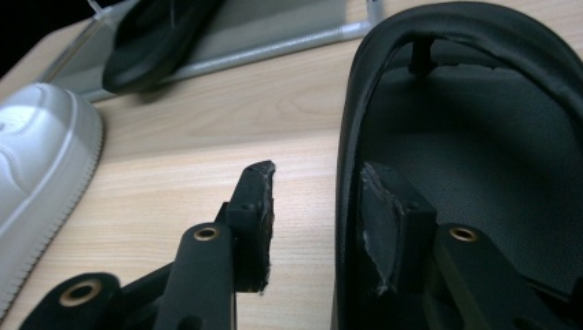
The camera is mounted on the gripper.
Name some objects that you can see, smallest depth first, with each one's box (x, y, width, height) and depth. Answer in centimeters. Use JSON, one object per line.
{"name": "white shoe", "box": [0, 84, 103, 236], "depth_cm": 24.3}
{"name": "black slipper", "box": [102, 0, 121, 94], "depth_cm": 29.7}
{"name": "clear plastic tray", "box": [38, 0, 333, 102], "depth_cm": 30.6}

